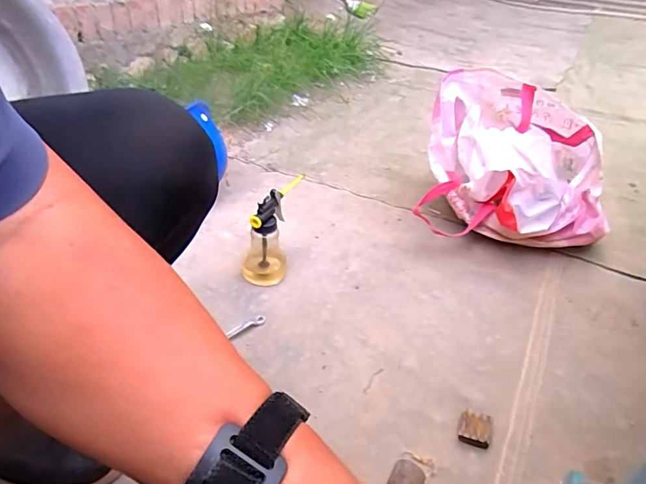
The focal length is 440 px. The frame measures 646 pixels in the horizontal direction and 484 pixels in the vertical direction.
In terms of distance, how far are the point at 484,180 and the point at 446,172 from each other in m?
0.092

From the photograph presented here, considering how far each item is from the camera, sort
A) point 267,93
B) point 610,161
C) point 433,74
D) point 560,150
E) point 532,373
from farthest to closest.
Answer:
point 433,74
point 267,93
point 610,161
point 560,150
point 532,373

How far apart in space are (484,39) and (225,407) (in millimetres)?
2353

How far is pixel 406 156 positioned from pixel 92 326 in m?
1.082

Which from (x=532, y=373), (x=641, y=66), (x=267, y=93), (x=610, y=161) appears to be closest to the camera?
(x=532, y=373)

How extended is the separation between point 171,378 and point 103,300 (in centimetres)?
4.8

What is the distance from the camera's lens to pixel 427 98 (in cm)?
150.7

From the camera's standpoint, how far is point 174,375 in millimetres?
209

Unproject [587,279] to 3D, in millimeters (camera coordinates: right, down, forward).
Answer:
(489, 70, 802)

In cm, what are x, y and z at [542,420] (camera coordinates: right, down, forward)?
(29.3, 23.8, 57.8)

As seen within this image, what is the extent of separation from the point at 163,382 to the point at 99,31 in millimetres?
1488

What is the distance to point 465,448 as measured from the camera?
553mm

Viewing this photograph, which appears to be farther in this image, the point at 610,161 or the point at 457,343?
the point at 610,161

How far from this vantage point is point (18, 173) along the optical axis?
0.661 ft

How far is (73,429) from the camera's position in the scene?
0.209m

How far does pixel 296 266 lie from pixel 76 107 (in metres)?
0.522

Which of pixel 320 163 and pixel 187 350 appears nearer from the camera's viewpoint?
pixel 187 350

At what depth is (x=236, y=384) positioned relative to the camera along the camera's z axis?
0.219m

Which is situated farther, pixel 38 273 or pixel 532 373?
pixel 532 373

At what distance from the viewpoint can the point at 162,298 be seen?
22.5cm

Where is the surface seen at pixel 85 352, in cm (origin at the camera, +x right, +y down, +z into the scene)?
(-10.8, 5.0, 20.3)

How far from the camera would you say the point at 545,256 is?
0.848 metres

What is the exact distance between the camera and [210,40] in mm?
1736
